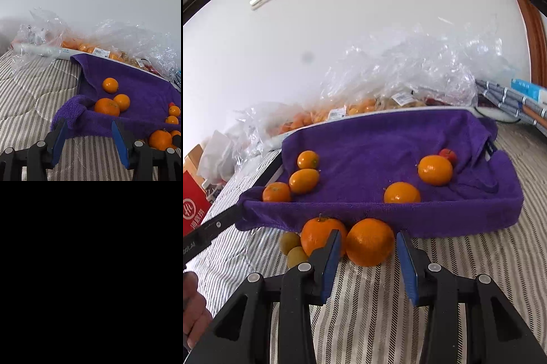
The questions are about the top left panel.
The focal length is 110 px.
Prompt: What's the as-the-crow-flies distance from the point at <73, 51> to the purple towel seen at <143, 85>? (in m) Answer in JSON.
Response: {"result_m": 0.228}

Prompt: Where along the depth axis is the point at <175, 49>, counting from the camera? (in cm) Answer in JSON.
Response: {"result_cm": 33.7}

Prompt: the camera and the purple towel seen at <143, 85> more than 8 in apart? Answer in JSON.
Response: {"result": true}

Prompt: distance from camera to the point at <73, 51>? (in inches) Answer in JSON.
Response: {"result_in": 12.1}

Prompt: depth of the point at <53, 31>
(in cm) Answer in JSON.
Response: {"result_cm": 24.1}

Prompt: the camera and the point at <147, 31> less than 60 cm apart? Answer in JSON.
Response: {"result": true}

